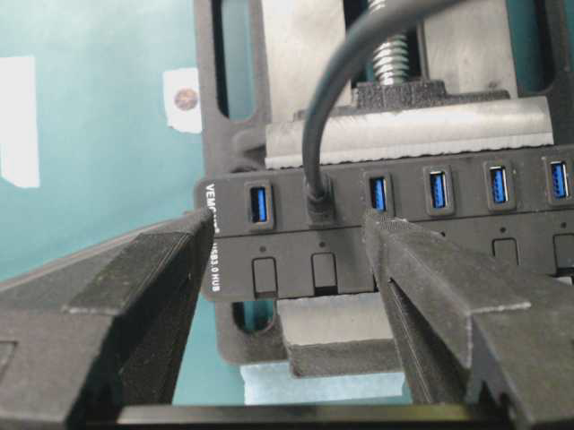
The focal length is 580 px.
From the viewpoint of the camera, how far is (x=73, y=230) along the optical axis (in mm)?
261

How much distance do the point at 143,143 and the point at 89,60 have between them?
0.153 feet

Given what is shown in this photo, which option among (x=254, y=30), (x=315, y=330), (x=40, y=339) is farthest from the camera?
(x=254, y=30)

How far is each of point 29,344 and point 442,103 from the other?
0.17 meters

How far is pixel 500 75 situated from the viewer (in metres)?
0.23

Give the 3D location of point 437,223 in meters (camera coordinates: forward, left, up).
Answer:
(0.200, -0.053, 0.000)

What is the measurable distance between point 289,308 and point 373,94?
8.3cm

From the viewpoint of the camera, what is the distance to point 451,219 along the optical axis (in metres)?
0.20

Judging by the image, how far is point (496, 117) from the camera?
202mm

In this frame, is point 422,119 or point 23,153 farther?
point 23,153

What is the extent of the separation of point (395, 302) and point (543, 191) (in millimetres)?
91

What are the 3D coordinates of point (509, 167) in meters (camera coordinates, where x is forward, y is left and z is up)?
(0.199, -0.077, 0.019)

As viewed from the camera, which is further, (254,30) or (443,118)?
(254,30)

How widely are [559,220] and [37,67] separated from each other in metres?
0.23

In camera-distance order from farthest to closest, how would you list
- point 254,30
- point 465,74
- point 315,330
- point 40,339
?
point 254,30 > point 465,74 > point 315,330 > point 40,339

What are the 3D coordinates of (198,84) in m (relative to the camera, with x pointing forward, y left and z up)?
(0.255, 0.037, 0.061)

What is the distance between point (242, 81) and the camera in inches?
10.38

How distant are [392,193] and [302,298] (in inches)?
1.88

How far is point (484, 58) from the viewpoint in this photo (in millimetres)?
229

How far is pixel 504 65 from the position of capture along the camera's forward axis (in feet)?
0.75

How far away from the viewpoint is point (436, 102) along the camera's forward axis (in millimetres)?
208

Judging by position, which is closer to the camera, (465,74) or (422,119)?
(422,119)

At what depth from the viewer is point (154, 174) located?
26.1cm
